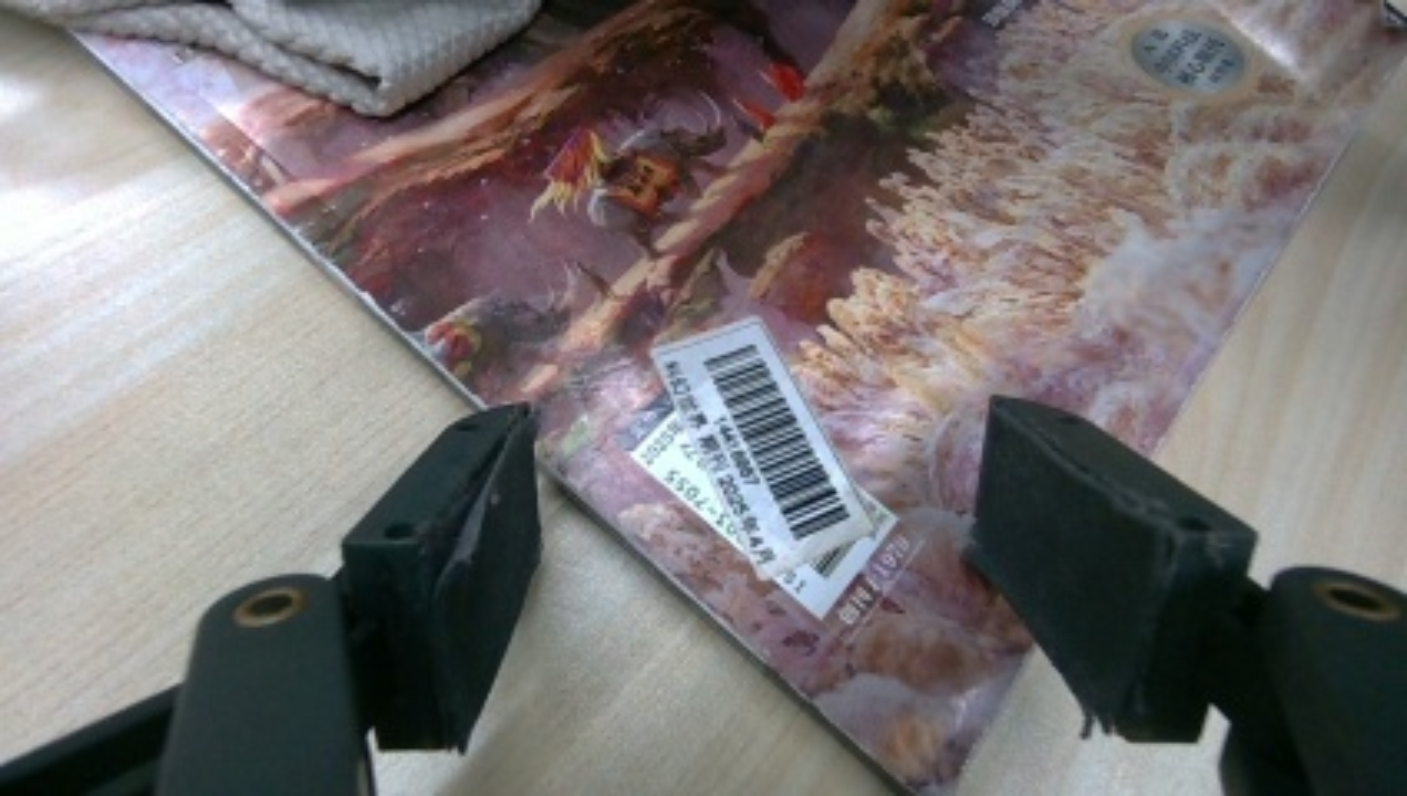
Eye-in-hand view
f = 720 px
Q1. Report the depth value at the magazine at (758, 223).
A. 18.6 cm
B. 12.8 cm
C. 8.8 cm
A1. B

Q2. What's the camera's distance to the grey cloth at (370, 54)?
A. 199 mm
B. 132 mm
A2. B

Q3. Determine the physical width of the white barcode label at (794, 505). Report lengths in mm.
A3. 18 mm

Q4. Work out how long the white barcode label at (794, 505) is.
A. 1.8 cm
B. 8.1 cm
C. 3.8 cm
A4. C

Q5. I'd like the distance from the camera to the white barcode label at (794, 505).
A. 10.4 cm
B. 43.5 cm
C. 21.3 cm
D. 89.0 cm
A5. A

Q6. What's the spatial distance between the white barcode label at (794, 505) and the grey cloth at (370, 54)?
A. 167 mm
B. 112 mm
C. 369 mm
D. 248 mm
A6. B

